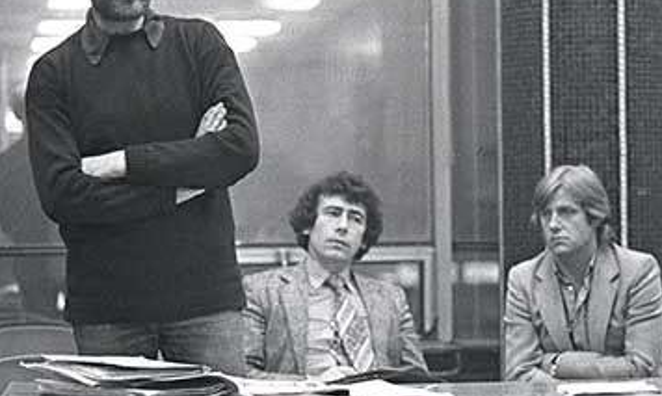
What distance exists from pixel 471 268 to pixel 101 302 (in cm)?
201

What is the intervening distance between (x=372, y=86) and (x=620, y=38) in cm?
88

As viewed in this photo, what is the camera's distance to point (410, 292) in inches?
233

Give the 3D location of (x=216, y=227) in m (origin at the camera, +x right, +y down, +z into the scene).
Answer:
(-0.26, 0.07, 4.15)

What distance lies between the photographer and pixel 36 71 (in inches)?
165

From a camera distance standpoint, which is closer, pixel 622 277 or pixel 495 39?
pixel 622 277

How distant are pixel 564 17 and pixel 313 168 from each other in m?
0.96

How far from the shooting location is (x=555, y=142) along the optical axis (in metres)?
5.39

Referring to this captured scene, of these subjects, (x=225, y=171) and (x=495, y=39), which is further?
(x=495, y=39)

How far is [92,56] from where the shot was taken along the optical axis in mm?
4159

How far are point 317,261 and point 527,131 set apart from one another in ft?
3.20

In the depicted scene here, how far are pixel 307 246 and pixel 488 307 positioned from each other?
42.1 inches

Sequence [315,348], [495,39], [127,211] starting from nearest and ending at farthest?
[127,211] < [315,348] < [495,39]

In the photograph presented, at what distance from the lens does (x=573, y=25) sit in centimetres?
536

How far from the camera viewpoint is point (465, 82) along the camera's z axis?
5804mm

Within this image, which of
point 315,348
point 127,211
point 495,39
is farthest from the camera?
point 495,39

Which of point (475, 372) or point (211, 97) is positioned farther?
point (475, 372)

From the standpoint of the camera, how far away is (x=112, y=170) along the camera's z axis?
159 inches

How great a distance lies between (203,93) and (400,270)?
1.82 m

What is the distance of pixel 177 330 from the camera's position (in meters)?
4.08

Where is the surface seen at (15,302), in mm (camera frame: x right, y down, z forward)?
(-987, 326, 5624)

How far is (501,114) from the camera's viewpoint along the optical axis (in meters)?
5.52

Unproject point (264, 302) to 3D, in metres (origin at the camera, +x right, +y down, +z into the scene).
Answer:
(-0.17, 0.27, 4.70)
